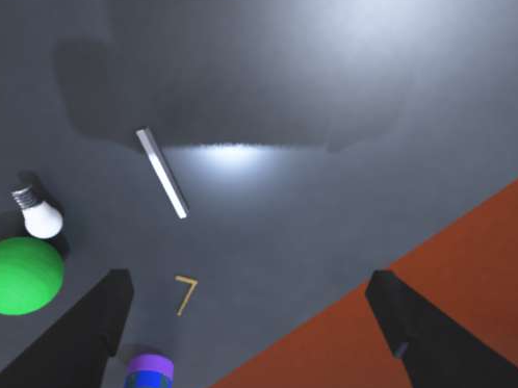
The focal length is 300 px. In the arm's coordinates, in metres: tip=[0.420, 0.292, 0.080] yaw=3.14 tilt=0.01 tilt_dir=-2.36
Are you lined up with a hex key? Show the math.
Hex key: pixel (188, 292)
Where the gripper would land: (240, 183)
Gap right in the picture ≈ -0.037 m
Gap up in the picture ≈ -0.094 m
Picture right, in the arm's axes = (cos(yaw), sin(yaw)) = (cos(3.14), sin(3.14)) = (-1.000, 0.002)
Picture up, in the arm's axes = (-sin(yaw), cos(yaw)) = (-0.002, -1.000)
Move = gap right * picture right + gap up * picture up = -0.037 * (-1.000, 0.002) + (-0.094) * (-0.002, -1.000) = (0.037, 0.094) m
Target = tip + move = (0.420, 0.292) + (0.037, 0.094) = (0.457, 0.386) m
Distance to move = sqrt(0.037^2 + 0.094^2) = 0.101 m
Lined up (within 0.02 m)? 0.101 >= 0.02, so no
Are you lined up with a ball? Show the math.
Ball: pixel (18, 276)
Where the gripper would land: (240, 183)
Gap right in the picture ≈ -0.125 m
Gap up in the picture ≈ -0.037 m
Picture right, in the arm's axes = (cos(yaw), sin(yaw)) = (cos(3.14), sin(3.14)) = (-1.000, 0.002)
Picture up, in the arm's axes = (-sin(yaw), cos(yaw)) = (-0.002, -1.000)
Move = gap right * picture right + gap up * picture up = -0.125 * (-1.000, 0.002) + (-0.037) * (-0.002, -1.000) = (0.125, 0.037) m
Target = tip + move = (0.420, 0.292) + (0.125, 0.037) = (0.545, 0.329) m
Distance to move = sqrt(0.125^2 + 0.037^2) = 0.130 m
Lined up (within 0.02 m)? 0.130 >= 0.02, so no
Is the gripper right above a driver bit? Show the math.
Driver bit: pixel (161, 171)
Where the gripper would land: (240, 183)
Gap right in the picture ≈ -0.044 m
Gap up in the picture ≈ 0.012 m
Picture right, in the arm's axes = (cos(yaw), sin(yaw)) = (cos(3.14), sin(3.14)) = (-1.000, 0.002)
Picture up, in the arm's axes = (-sin(yaw), cos(yaw)) = (-0.002, -1.000)
Move = gap right * picture right + gap up * picture up = -0.044 * (-1.000, 0.002) + 0.012 * (-0.002, -1.000) = (0.044, -0.012) m
Target = tip + move = (0.420, 0.292) + (0.044, -0.012) = (0.464, 0.280) m
Distance to move = sqrt(0.044^2 + (-0.012)^2) = 0.046 m
Lined up (within 0.02 m)? 0.046 >= 0.02, so no
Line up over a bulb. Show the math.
Bulb: pixel (36, 211)
Where the gripper would land: (240, 183)
Gap right in the picture ≈ -0.116 m
Gap up in the picture ≈ -0.009 m
Picture right, in the arm's axes = (cos(yaw), sin(yaw)) = (cos(3.14), sin(3.14)) = (-1.000, 0.002)
Picture up, in the arm's axes = (-sin(yaw), cos(yaw)) = (-0.002, -1.000)
Move = gap right * picture right + gap up * picture up = -0.116 * (-1.000, 0.002) + (-0.009) * (-0.002, -1.000) = (0.116, 0.009) m
Target = tip + move = (0.420, 0.292) + (0.116, 0.009) = (0.536, 0.301) m
Distance to move = sqrt(0.116^2 + 0.009^2) = 0.116 m
Lined up already (within 0.02 m)? 0.116 >= 0.02, so no
